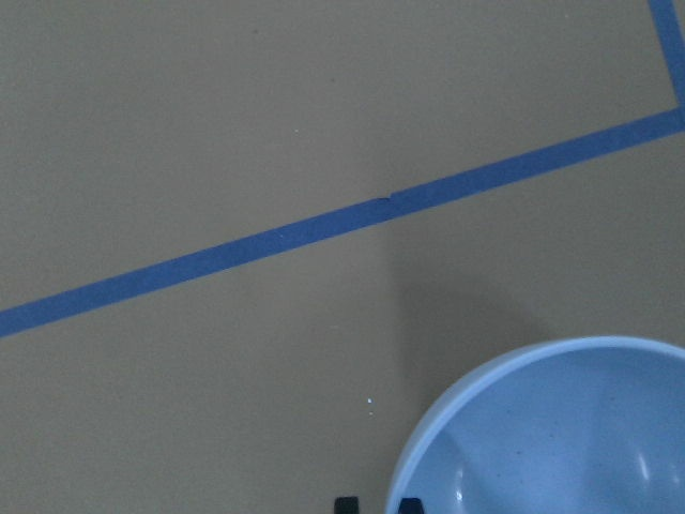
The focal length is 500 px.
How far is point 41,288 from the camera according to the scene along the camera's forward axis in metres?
0.189

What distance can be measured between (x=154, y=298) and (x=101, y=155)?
5.8 cm

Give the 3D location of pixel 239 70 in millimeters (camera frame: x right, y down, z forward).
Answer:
(-40, -73, 192)

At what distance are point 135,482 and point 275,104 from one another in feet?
0.513

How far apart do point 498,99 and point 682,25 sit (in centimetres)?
8.4

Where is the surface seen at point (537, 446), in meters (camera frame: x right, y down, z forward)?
(0.077, 0.073, 0.195)

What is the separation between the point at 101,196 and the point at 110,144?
20mm

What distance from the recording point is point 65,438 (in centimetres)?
19.1

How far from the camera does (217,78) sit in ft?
0.627

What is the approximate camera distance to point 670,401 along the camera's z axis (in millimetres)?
181

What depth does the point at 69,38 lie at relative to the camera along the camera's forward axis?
0.188 metres

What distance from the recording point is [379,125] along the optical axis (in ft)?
0.639

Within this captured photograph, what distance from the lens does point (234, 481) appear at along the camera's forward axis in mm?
195

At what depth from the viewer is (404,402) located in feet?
0.647

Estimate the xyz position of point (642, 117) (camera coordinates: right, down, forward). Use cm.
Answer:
(12.2, -5.8, 20.1)

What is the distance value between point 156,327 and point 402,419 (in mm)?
103

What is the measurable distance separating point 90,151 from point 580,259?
7.74 inches

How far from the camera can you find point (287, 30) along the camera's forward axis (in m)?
0.192
